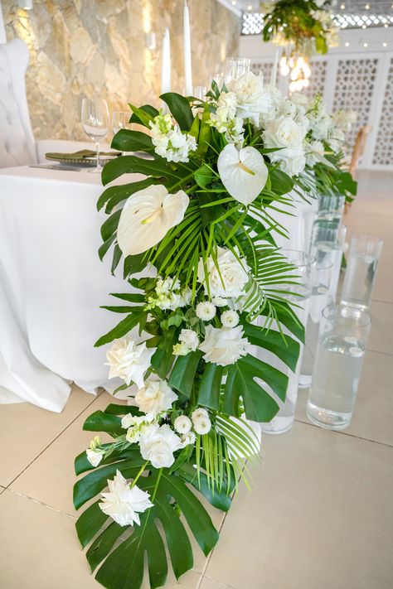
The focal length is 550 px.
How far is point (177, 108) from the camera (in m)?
1.046
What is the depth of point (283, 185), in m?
1.002
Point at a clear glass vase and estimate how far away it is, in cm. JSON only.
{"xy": [301, 312], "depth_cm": 134.3}
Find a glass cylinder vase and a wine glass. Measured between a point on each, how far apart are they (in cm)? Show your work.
Glass cylinder vase: pixel (338, 366), depth ~ 141.6 cm
Wine glass: pixel (95, 123), depth ~ 143.8 cm
Gap across the image ~ 89.9 cm
Depth gap = 143.8 - 141.6 = 2.2 cm
Distance = sqrt(gap across the image**2 + depth gap**2) = sqrt(89.9**2 + 2.2**2) = 89.9 cm
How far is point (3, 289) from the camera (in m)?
1.505
